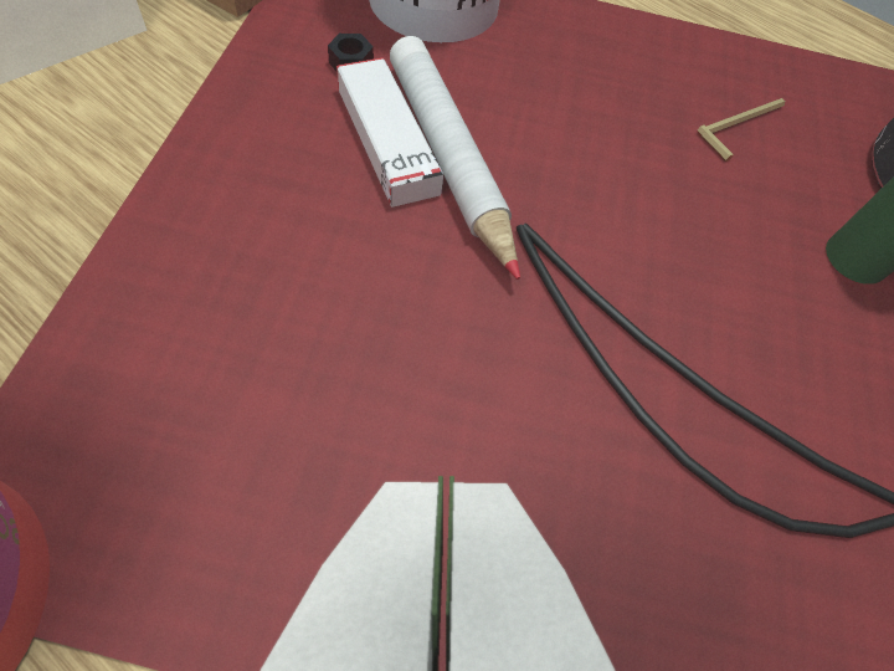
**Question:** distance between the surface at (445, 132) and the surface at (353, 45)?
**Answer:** 2.7 in

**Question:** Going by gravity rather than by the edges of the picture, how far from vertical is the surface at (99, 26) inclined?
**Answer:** 0°

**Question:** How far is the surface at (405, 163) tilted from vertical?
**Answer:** 90°

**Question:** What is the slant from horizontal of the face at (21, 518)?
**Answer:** 90°

